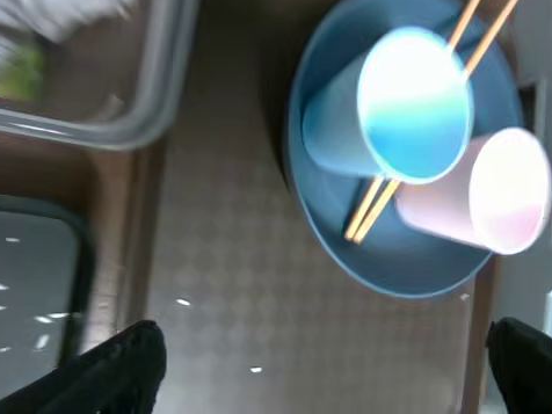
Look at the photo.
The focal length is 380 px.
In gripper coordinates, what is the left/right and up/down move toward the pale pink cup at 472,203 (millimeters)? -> Go 88 mm right and 24 mm down.
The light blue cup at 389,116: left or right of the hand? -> Right!
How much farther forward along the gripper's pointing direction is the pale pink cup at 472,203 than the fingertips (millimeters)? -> I'd say 129 mm.
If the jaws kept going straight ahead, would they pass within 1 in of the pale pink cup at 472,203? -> No
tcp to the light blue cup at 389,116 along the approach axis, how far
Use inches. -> 6.5 in from the fingertips.
